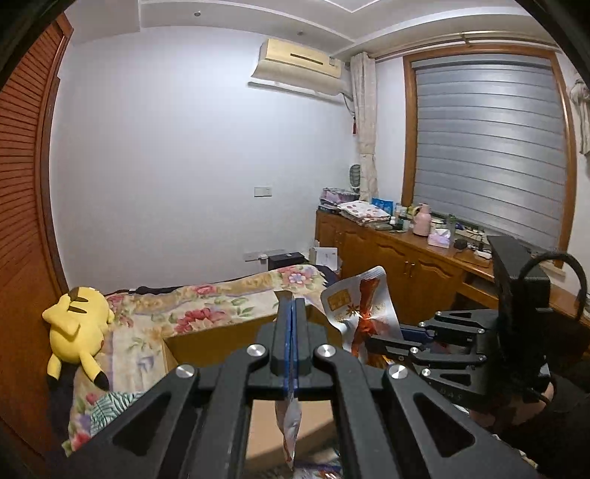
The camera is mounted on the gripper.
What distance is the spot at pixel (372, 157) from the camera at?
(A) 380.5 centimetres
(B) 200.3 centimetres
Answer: (B) 200.3 centimetres
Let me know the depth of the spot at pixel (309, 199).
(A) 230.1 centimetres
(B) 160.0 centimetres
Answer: (A) 230.1 centimetres
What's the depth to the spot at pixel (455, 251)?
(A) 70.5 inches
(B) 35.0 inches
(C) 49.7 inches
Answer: (C) 49.7 inches
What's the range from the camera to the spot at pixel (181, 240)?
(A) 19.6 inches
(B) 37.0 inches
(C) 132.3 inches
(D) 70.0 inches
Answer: (D) 70.0 inches
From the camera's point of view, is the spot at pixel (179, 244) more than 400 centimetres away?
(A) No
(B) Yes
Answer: (A) No
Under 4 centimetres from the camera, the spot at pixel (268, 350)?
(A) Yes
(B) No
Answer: (B) No
